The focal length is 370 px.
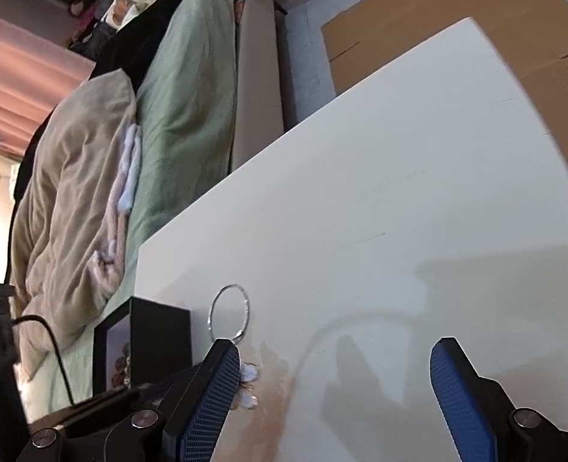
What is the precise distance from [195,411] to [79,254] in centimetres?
55.9

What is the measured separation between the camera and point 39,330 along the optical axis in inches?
27.43

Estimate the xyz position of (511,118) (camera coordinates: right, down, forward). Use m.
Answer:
(0.115, -0.061, 0.158)

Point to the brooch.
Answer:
(248,386)

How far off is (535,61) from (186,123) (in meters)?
0.73

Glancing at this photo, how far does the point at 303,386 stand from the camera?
207mm

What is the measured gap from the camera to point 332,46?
111.2 cm

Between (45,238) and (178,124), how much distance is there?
1.658 feet

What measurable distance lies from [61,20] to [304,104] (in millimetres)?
2207

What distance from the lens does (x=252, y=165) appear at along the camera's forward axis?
324 millimetres

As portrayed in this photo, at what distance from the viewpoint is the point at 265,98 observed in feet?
3.06

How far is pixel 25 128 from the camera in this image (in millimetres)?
1898

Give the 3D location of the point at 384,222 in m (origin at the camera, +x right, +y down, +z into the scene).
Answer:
(0.056, -0.005, 0.201)

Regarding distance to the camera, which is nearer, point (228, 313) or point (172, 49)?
point (228, 313)

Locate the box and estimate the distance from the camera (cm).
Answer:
(160, 337), 28.9 cm

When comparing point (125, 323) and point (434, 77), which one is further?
point (125, 323)

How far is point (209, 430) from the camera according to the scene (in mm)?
88

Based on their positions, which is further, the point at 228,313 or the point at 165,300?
the point at 165,300

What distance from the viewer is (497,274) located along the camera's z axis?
0.14 m

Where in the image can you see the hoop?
[230, 313]
